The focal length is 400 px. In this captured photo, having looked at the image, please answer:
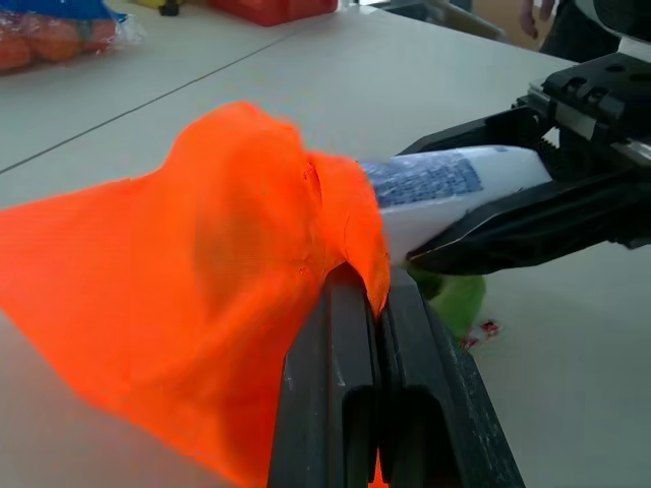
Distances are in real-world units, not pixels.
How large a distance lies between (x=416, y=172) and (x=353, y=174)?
34 mm

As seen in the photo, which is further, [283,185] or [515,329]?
[515,329]

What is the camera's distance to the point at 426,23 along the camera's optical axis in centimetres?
57.0

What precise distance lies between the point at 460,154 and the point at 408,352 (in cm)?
9.2

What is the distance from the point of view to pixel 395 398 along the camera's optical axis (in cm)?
6.2

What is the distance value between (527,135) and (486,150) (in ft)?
0.13

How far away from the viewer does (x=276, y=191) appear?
10.5 cm

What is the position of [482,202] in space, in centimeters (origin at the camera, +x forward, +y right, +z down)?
(12.8, 5.0, -1.4)

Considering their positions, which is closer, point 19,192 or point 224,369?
point 224,369

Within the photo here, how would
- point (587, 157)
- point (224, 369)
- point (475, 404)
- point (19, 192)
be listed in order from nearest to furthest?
point (475, 404) → point (224, 369) → point (587, 157) → point (19, 192)

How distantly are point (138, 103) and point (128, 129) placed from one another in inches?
1.52

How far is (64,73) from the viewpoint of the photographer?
308 millimetres

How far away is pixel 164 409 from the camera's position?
0.364 ft

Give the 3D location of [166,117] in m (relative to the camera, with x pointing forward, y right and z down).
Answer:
(0.280, -0.112, -0.091)

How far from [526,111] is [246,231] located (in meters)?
0.13

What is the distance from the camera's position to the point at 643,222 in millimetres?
129

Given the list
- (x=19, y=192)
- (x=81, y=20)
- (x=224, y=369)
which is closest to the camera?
(x=224, y=369)

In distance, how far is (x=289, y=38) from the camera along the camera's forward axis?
43.8 cm

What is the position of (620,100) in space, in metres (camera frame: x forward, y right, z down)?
(0.124, 0.093, -0.046)

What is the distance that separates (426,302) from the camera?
74mm

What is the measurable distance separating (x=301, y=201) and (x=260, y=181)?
0.01 m

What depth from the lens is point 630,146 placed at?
0.13 metres
